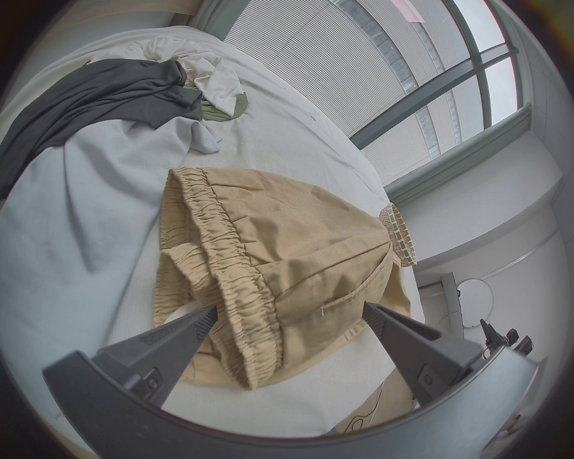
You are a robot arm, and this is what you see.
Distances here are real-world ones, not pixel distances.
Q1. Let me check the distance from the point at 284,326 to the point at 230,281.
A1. They're about 4.8 cm apart.

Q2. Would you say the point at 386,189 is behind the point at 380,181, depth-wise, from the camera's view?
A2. yep

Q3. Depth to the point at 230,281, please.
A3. Close to 9.2 cm.

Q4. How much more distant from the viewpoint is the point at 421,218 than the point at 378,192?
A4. Looks like 60.4 cm.

